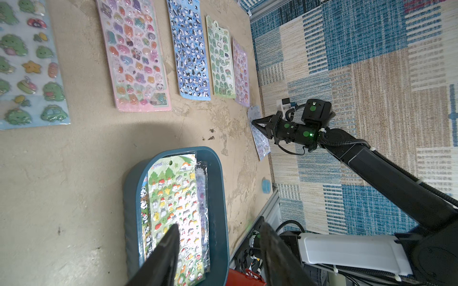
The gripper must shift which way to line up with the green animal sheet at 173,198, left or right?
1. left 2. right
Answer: 1.
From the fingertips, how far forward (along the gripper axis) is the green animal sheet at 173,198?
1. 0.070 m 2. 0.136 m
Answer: 2.
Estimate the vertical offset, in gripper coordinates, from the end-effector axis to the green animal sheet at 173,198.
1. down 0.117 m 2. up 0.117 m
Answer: 1.
